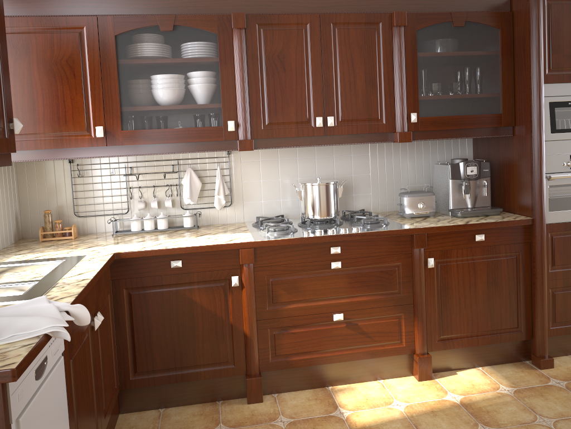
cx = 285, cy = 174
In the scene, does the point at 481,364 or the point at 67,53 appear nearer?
the point at 67,53

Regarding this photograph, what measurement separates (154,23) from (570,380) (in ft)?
9.08

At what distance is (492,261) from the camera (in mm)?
2661

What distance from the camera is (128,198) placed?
9.52ft

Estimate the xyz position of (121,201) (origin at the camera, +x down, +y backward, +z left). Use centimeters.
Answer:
(15, -290, 96)

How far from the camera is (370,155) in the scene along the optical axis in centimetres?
312

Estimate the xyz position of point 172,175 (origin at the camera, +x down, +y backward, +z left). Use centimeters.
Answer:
(0, -293, 68)

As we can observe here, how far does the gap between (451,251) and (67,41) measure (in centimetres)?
221

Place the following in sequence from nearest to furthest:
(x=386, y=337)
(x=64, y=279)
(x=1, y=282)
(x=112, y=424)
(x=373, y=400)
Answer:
(x=64, y=279) < (x=1, y=282) < (x=112, y=424) < (x=373, y=400) < (x=386, y=337)

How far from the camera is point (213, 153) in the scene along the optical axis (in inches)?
117

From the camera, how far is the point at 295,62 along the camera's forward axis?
255 cm

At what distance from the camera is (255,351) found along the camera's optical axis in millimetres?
2460

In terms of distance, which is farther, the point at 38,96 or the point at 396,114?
the point at 396,114

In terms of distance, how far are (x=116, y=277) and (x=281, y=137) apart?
1.06m

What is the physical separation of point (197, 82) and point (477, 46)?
1530 mm

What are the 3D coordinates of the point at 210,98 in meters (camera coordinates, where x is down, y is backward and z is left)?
(-0.39, -2.49, 0.38)

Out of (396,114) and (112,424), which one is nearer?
(112,424)

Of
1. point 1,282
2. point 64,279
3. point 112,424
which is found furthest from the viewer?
point 112,424

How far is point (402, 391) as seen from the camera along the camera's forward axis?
2.50m

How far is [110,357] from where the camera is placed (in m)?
2.22

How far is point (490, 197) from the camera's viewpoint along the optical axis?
9.45 feet

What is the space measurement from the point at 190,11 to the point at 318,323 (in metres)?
1.71

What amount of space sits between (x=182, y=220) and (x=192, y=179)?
0.27 m
